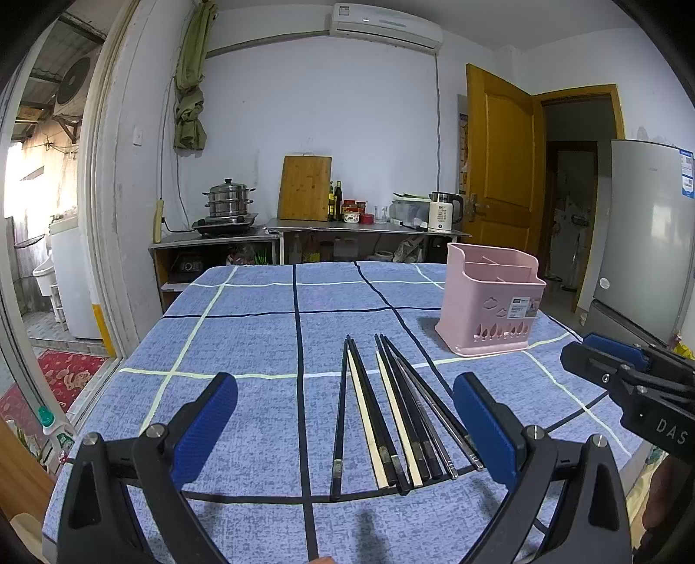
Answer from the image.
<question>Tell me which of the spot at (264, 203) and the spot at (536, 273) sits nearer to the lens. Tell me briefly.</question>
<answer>Pretty sure it's the spot at (536, 273).</answer>
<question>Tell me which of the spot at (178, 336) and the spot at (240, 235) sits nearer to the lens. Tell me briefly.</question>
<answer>Pretty sure it's the spot at (178, 336).</answer>
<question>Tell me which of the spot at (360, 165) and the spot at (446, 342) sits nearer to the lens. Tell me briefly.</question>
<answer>Pretty sure it's the spot at (446, 342).</answer>
